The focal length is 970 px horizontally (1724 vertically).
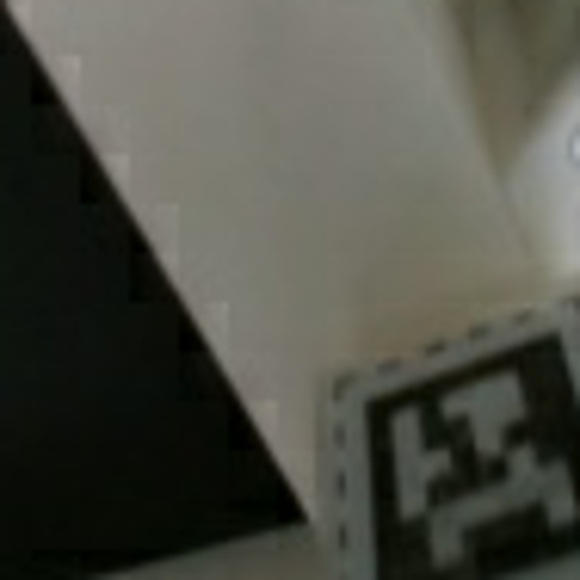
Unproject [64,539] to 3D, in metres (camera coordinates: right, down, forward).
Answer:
(-0.052, 0.032, 0.236)

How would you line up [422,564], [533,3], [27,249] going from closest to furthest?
[422,564]
[533,3]
[27,249]

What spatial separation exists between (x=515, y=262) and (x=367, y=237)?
0.052 ft

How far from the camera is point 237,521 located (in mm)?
232

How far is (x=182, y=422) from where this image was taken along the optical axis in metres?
0.226

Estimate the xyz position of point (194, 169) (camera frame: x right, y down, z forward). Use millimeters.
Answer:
(-10, -7, 101)

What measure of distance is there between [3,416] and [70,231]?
0.031 metres

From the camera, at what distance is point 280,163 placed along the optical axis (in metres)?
0.101

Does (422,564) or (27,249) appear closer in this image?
(422,564)

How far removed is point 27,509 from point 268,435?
139mm

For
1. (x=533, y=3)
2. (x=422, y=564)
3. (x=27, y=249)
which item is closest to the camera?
(x=422, y=564)

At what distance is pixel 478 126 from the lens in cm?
9.9

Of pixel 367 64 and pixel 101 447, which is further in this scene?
pixel 101 447

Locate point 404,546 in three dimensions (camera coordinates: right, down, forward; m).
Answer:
(0.010, 0.012, 0.085)

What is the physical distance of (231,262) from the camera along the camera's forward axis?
10.4 cm

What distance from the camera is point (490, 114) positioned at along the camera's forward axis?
0.333 ft

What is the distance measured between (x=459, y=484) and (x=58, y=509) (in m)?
0.163

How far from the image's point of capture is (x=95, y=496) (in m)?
0.232

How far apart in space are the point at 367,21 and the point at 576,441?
3.1 cm

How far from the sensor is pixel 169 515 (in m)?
0.232

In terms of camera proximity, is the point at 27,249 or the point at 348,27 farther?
the point at 27,249

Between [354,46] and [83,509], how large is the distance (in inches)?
6.00

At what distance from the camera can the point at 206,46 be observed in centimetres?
9.8
